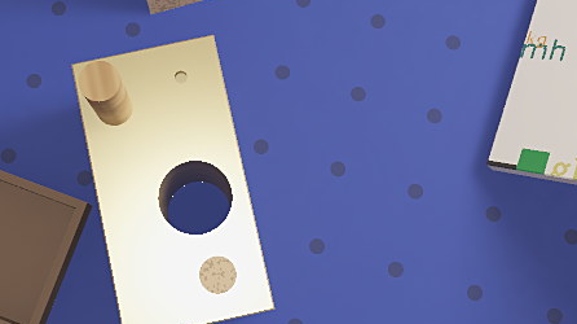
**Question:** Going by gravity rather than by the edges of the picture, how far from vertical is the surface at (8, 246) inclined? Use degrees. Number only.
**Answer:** 90

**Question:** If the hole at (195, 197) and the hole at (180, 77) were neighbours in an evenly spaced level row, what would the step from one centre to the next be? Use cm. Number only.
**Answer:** 4

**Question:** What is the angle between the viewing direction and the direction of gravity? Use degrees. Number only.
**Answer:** 10

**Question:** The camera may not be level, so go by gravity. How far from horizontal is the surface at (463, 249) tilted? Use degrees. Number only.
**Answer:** 0

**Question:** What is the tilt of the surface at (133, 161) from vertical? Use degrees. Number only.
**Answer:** 90

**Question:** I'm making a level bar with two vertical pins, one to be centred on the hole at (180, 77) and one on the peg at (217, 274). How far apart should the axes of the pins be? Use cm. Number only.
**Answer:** 7

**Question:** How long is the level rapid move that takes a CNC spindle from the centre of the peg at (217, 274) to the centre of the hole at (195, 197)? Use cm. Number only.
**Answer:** 3

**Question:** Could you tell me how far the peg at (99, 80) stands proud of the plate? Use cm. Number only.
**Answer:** 4

